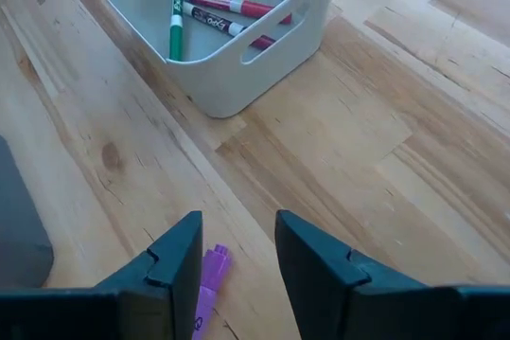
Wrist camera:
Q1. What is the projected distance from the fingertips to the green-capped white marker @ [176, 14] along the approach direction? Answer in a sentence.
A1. Along where the gripper points, the separation between its tips and the green-capped white marker @ [176, 14] is 9.1 inches.

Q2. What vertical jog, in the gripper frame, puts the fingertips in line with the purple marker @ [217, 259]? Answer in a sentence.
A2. For the arm to point straight at the purple marker @ [217, 259], its up/down shift in the gripper's frame is 2.9 inches down.

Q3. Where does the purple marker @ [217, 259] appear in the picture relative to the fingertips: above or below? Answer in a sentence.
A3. In the picture, the purple marker @ [217, 259] is below the fingertips.

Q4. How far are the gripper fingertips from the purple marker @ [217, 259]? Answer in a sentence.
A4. The Euclidean distance from the gripper fingertips to the purple marker @ [217, 259] is 4.2 inches.

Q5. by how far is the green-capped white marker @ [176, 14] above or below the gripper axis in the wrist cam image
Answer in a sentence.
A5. The TCP, moving up or down in the tool frame to center on the green-capped white marker @ [176, 14], needs to go 3.6 inches up.

